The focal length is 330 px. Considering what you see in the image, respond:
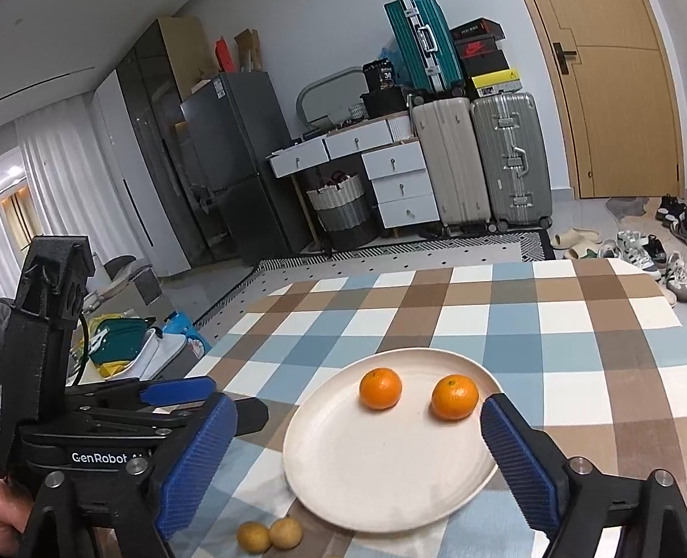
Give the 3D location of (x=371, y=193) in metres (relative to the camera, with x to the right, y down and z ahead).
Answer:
(0.214, -0.678, 2.573)

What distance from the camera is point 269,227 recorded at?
2983 millimetres

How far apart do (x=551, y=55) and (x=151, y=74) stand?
4.149 metres

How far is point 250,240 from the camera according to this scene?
3.187 m

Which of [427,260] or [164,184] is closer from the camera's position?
[427,260]

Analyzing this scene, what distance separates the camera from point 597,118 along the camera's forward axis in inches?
77.30

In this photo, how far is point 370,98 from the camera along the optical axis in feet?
7.005

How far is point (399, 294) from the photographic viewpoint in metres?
0.577

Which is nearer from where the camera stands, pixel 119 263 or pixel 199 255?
pixel 119 263

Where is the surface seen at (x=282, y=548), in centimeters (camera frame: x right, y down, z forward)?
(-5.7, 23.1, 21.3)

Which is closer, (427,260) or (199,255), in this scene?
(427,260)

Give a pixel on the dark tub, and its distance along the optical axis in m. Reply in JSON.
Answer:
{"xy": [385, 75], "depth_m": 1.983}

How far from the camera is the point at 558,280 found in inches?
17.69

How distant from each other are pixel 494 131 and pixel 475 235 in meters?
0.706

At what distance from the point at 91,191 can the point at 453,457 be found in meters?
4.582

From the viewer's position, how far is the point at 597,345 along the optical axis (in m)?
0.305

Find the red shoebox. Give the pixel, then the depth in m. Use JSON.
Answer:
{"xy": [480, 49], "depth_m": 1.700}

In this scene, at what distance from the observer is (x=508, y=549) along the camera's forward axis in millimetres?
162

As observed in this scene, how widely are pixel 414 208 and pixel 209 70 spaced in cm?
261.7
